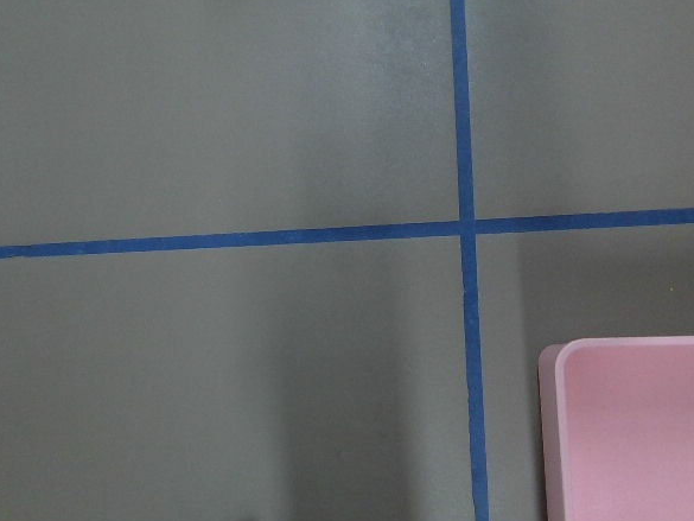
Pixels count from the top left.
At what distance from the camera does the spot at pixel column 236, row 519 appear (millimeters)? 383
I want to know how far the spot at pixel column 421, row 303 is from the camera. (Unit: millimeters) 375
Between the spot at pixel column 613, row 176 and the spot at pixel column 421, row 303, how far is it (millimeters)? 152
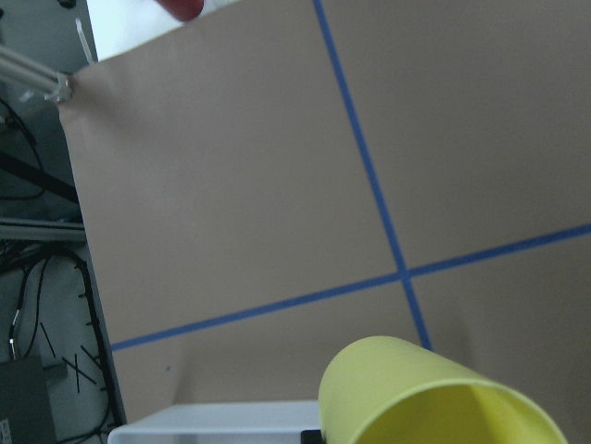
At what distance from the camera does the spot at pixel column 545, row 47 appear (millimeters)? 463
I want to know how far the spot at pixel column 578, row 66 is from the camera. (Unit: millimeters) 452
Between the spot at pixel column 296, row 317 and the spot at pixel column 126, row 308, how far is it (millimeters)? 241
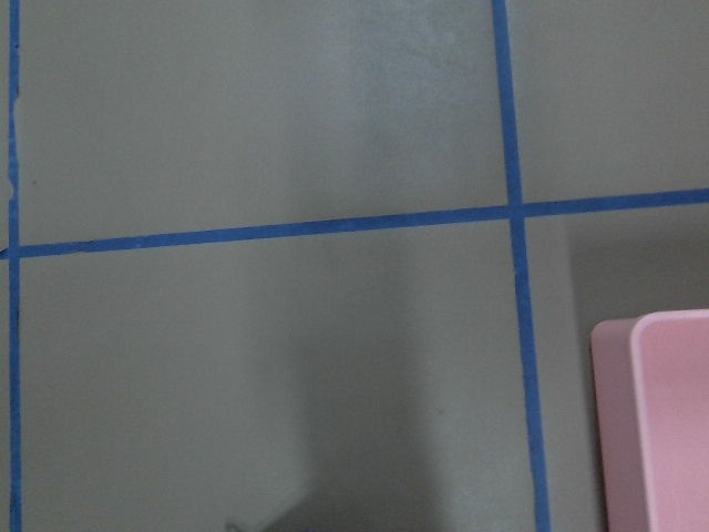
At what distance from the camera does the spot at pixel column 65, row 489 appear (millimeters)? 404
I want to know how far the spot at pixel column 644, row 320 is from the camera. (Unit: millimeters) 251
Between the spot at pixel column 65, row 489 and the spot at pixel column 366, row 461, how far is it (millimeters)? 242
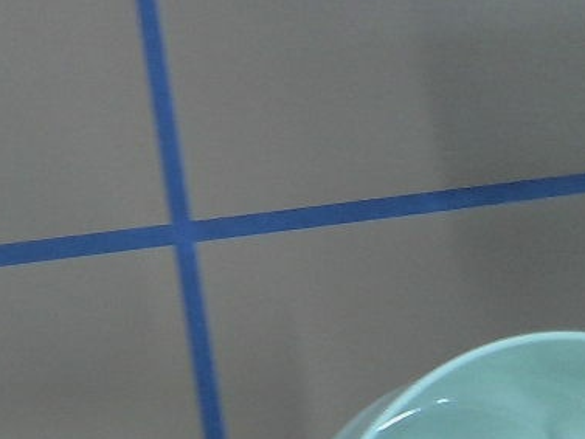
At what distance from the camera does the spot at pixel column 93, row 276 appear (millimeters)? 316
I want to know how far the spot at pixel column 225, row 160 is from the camera. (Unit: millimeters) 332
Between the spot at pixel column 93, row 276 and the spot at pixel column 160, row 69, how far is it (millimeters)? 100
